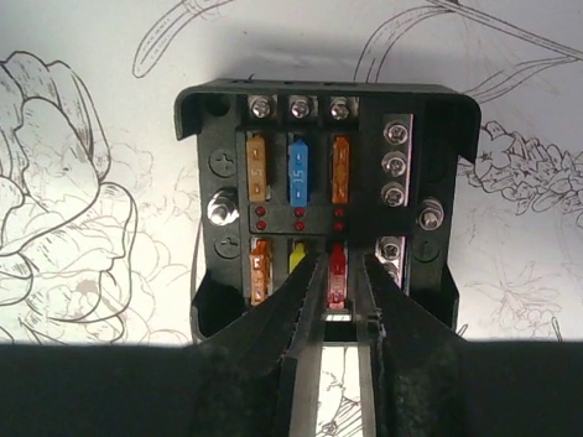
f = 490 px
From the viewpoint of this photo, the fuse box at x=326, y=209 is 16cm away.
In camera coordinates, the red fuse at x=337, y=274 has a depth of 16cm.
